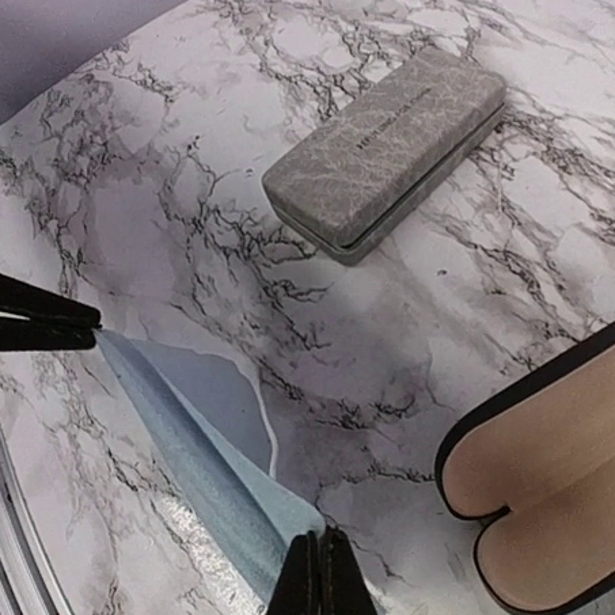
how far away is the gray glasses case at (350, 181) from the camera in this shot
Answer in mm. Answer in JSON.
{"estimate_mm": 232}

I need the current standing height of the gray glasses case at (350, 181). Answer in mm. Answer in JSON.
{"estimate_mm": 40}

